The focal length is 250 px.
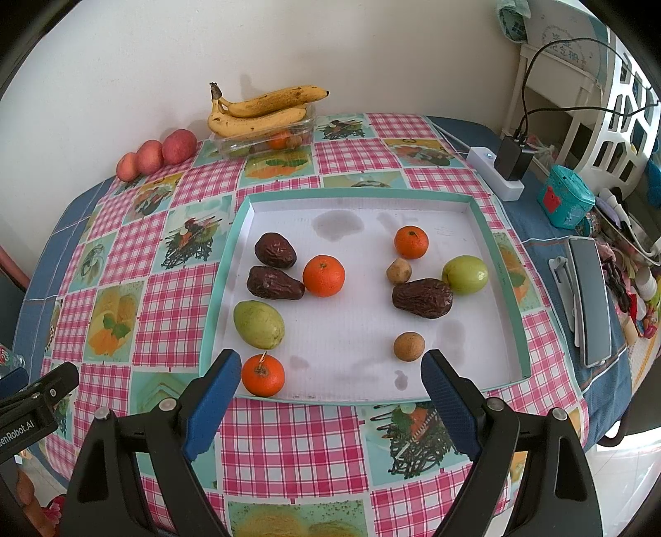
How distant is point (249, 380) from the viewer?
0.602ft

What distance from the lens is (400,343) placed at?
0.21 metres

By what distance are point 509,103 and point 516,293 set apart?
57.3cm

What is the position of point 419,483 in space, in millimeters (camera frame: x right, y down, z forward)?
(74, 164, 151)

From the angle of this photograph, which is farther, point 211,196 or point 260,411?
point 211,196

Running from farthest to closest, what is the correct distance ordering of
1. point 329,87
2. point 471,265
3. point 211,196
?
1. point 329,87
2. point 211,196
3. point 471,265

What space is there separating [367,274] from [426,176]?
0.20 m

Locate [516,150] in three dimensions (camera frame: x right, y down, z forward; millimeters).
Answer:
(275, -196, 257)

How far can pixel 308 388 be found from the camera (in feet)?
0.68

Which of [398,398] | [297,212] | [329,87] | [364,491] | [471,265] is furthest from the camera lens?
[329,87]

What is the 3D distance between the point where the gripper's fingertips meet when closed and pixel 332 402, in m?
0.09

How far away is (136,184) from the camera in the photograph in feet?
1.35

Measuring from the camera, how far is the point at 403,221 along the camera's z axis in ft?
0.97

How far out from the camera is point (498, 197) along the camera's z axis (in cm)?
31.5

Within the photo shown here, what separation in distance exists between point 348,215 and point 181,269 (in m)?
0.22

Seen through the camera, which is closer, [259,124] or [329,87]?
[259,124]

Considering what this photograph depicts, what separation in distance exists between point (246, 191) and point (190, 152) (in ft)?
0.79

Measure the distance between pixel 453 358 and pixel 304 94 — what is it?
17.69 inches

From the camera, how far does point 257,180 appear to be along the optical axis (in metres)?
0.35

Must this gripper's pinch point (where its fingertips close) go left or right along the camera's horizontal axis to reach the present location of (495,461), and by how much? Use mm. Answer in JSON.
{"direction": "right", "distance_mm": 42}

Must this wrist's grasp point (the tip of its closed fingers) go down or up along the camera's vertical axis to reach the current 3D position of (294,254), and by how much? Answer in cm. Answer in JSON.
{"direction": "up", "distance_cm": 6.7}

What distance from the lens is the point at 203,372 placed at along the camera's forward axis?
7.52 inches

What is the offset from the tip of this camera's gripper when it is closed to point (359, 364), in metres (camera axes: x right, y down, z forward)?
(0.026, 0.035, 0.086)

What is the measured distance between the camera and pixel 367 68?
1.267ft

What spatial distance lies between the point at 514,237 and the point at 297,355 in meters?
0.32

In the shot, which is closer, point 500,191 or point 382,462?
point 382,462

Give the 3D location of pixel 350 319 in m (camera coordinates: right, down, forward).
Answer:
(0.020, 0.034, 0.236)
